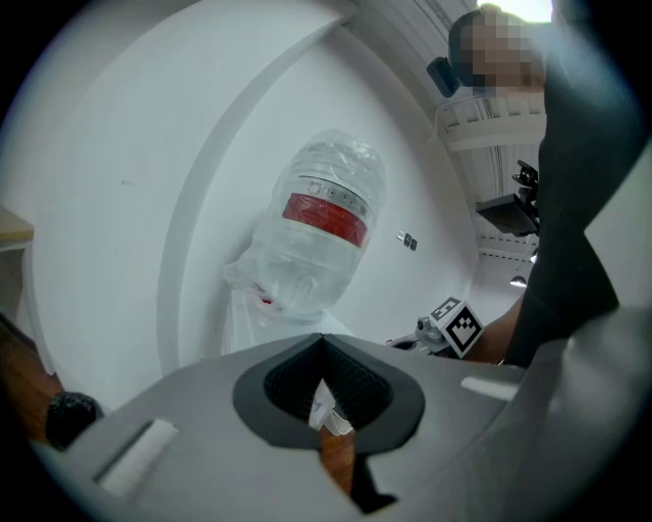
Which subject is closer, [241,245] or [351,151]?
[351,151]

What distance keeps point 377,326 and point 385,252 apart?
566mm

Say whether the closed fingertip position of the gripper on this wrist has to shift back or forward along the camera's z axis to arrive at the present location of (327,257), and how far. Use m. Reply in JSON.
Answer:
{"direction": "forward", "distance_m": 0.199}

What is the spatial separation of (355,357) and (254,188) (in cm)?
64.1

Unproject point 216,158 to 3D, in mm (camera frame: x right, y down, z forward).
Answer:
(-365, -331, 382)

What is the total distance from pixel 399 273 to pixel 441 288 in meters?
0.96

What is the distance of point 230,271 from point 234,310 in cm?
8.8

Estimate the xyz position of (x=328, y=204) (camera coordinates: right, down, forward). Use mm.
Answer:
(1, -110, 296)

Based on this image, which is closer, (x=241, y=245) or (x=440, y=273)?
(x=241, y=245)

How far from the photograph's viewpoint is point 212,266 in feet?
1.60

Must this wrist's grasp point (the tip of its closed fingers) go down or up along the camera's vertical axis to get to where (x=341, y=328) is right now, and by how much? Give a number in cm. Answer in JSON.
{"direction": "down", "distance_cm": 13.6}

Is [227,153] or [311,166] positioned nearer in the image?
[311,166]

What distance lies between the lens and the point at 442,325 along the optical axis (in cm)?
19.7

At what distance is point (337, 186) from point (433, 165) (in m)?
1.65

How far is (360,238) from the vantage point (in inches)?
13.68

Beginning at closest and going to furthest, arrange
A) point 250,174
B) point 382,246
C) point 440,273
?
1. point 250,174
2. point 382,246
3. point 440,273

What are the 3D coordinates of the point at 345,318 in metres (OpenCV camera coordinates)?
(0.109, 0.366, 0.911)

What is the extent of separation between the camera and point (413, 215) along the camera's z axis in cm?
113.3

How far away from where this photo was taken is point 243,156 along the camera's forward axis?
19.42 inches

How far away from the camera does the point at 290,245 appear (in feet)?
0.93

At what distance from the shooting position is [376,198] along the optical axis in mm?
352

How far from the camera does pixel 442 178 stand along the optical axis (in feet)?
4.52

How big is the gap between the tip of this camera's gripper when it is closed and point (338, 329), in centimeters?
30.3

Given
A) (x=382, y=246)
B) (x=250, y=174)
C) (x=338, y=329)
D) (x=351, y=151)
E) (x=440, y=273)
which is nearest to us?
(x=351, y=151)

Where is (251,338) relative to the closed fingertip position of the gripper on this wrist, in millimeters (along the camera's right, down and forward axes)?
(-140, 83, 120)

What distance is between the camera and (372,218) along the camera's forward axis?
36.3 cm

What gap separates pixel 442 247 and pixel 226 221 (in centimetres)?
191.4
